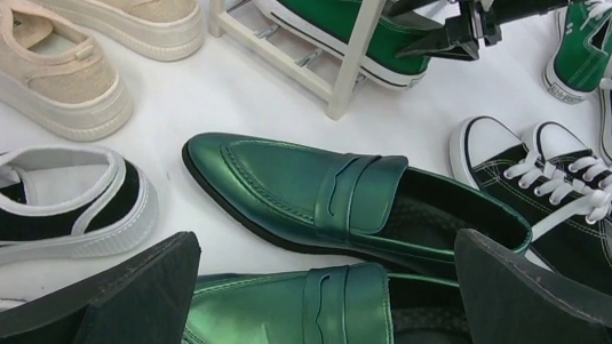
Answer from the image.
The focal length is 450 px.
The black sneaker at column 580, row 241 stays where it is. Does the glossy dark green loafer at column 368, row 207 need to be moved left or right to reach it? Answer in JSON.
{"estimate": "right"}

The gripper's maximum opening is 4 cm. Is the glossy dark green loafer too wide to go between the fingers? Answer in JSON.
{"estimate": true}

